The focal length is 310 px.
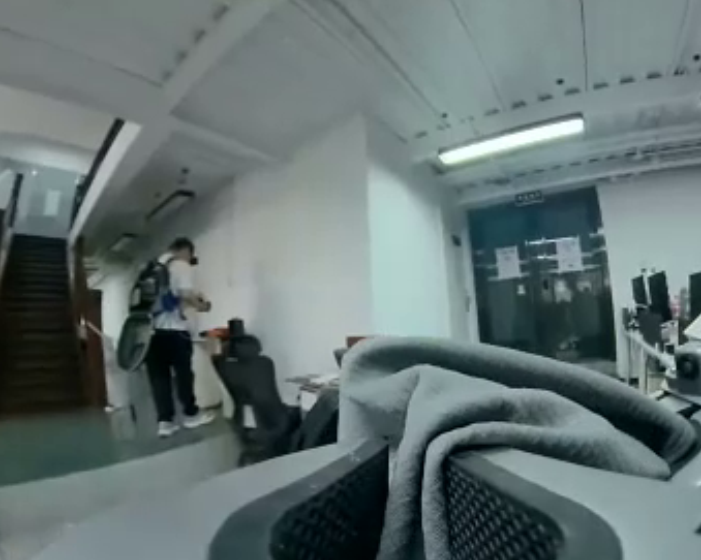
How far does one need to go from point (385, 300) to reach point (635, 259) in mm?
3363

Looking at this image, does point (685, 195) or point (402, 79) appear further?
point (685, 195)

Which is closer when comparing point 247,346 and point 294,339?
point 247,346

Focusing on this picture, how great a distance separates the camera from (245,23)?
57.45 inches

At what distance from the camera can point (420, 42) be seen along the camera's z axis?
1.763 metres

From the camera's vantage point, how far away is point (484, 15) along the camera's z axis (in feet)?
4.820

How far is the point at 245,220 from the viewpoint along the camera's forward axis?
137.15 inches

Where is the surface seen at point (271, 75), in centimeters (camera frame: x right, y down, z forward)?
(-62.2, -150.8, 210.1)

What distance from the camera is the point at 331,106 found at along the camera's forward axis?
8.225ft

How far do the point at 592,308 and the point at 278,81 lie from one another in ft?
14.333

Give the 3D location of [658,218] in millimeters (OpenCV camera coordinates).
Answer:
(3836, -822, 2771)

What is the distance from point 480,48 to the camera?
1752 millimetres

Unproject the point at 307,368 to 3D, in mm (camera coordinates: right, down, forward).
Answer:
(-392, 779, 2719)

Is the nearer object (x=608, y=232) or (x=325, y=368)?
(x=325, y=368)

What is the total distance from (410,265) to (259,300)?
1554 millimetres

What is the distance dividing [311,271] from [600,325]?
12.141 ft

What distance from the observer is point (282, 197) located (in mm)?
3099

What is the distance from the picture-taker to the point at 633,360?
9.508ft

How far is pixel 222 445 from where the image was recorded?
2308mm

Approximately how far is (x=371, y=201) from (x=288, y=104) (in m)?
1.095

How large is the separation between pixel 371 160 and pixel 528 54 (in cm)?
147.0
